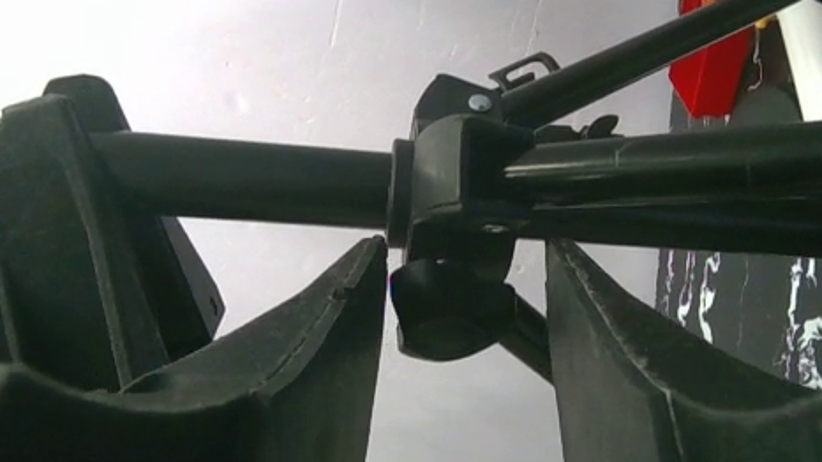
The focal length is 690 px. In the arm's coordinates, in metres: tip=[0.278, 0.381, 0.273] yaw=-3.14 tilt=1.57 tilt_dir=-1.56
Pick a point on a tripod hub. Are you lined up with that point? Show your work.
Tripod hub: pixel (463, 178)
Where the gripper would land if lowered vertically: (464, 259)
Gap right in the picture ≈ 0.020 m
Gap up in the picture ≈ 0.006 m
Picture right, in the arm's axes = (cos(yaw), sin(yaw)) = (cos(-3.14), sin(-3.14)) = (-1.000, -0.002)
Picture up, in the arm's axes = (-sin(yaw), cos(yaw)) = (0.002, -1.000)
Move = gap right · picture right + gap up · picture up = 0.020 · (-1.000, -0.002) + 0.006 · (0.002, -1.000) = (-0.020, -0.006) m
Target = tip + move = (0.278, 0.381) + (-0.020, -0.006) = (0.258, 0.375) m
Distance to move = √((-0.020)² + (-0.006)²) = 0.021 m
Lined up (within 0.02 m)? 0.021 ≥ 0.02, so no
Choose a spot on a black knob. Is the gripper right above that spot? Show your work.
Black knob: pixel (457, 309)
Where the gripper would land if lowered vertically: (464, 259)
Gap right in the picture ≈ -0.001 m
Gap up in the picture ≈ -0.012 m
Picture right, in the arm's axes = (cos(yaw), sin(yaw)) = (cos(-3.14), sin(-3.14)) = (-1.000, -0.002)
Picture up, in the arm's axes = (-sin(yaw), cos(yaw)) = (0.002, -1.000)
Move = gap right · picture right + gap up · picture up = -0.001 · (-1.000, -0.002) + (-0.012) · (0.002, -1.000) = (0.001, 0.012) m
Target = tip + move = (0.278, 0.381) + (0.001, 0.012) = (0.279, 0.393) m
Distance to move = √(0.001² + 0.012²) = 0.012 m
Lined up (within 0.02 m)? 0.012 < 0.02, so yes
